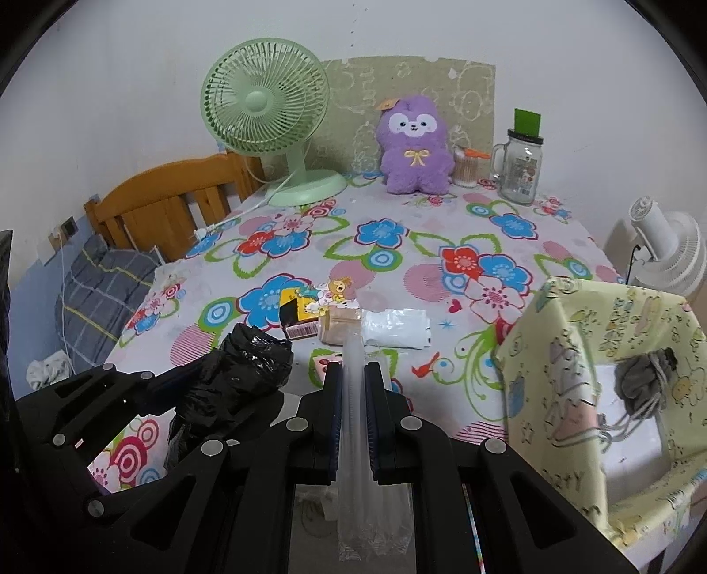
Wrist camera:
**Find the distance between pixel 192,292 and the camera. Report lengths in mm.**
323 millimetres.

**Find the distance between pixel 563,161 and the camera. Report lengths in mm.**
442 millimetres.

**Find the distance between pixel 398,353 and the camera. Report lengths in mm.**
229 millimetres.

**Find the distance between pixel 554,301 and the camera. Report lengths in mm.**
121 millimetres.

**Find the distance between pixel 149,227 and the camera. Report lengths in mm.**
758 millimetres.

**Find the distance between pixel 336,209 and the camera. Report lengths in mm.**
449 millimetres.

